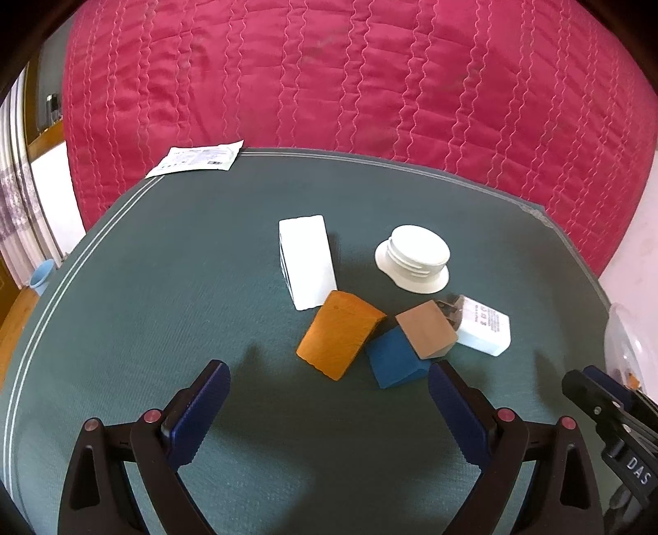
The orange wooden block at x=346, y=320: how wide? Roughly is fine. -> Around 3 centimetres across.
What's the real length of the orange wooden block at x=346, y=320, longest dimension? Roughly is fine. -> That's around 5 centimetres.
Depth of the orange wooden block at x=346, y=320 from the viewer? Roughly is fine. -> It's 13 centimetres away.
